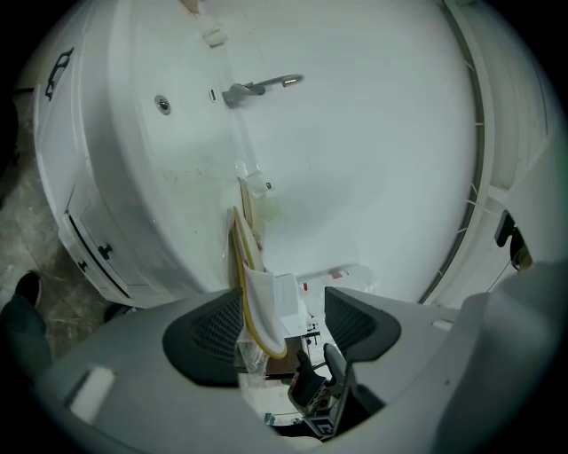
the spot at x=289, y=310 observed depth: 59.9 cm
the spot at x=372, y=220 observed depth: 64.1 cm
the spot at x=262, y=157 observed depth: 49.3 cm
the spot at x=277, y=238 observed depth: 66.8 cm
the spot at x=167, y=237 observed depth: 8.5 cm
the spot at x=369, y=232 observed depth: 67.5 cm
